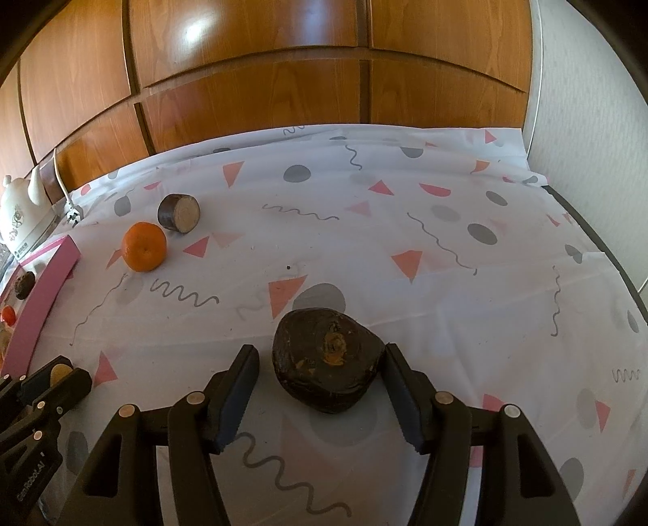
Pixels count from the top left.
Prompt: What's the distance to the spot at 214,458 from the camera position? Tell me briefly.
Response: From where the picture was taken, the spot at 214,458 is about 8.5 centimetres away.

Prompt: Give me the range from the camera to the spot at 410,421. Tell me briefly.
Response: The spot at 410,421 has a depth from the camera of 7.2 centimetres.

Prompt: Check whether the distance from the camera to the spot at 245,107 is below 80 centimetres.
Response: yes

